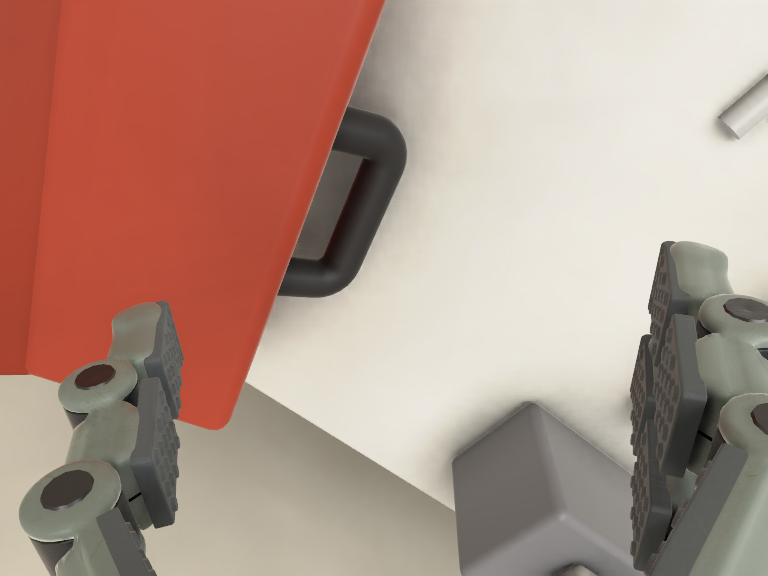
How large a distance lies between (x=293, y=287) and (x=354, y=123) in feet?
0.280

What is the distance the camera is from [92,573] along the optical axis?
0.081m

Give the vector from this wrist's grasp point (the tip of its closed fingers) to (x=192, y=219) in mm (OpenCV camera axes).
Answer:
(-77, -35, 70)

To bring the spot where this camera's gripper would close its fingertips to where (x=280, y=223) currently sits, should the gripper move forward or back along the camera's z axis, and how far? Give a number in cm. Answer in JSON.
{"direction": "forward", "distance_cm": 6.9}

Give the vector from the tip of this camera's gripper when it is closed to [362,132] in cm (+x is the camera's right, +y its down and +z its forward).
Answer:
(-1.4, -7.5, 9.4)

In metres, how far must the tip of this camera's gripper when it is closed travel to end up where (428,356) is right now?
0.218

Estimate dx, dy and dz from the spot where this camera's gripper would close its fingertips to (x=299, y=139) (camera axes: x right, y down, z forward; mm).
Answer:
(-35, -61, 52)

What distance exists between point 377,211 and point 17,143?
0.471ft

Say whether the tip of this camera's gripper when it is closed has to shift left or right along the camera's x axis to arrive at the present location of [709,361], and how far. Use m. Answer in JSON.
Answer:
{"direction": "right", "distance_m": 0.047}

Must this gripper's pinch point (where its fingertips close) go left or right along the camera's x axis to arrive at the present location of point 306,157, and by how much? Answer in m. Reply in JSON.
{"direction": "left", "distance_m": 0.033}

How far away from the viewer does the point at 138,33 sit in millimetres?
182

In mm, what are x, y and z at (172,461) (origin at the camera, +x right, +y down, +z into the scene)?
(-42, 34, 113)

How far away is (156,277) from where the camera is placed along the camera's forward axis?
229mm

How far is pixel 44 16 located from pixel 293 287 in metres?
0.144

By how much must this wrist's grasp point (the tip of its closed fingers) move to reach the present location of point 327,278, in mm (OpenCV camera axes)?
(-34, -14, 140)

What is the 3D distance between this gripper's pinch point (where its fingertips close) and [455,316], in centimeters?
20.2

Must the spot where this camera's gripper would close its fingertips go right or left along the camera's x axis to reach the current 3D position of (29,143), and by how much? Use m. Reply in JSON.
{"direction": "left", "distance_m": 0.129}

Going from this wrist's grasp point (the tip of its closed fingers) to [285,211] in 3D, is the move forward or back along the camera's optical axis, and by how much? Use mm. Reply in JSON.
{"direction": "forward", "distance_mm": 67}

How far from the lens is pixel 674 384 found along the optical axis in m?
0.094

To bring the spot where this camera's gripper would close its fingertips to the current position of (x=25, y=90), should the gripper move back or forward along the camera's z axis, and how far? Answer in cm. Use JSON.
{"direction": "forward", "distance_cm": 4.4}
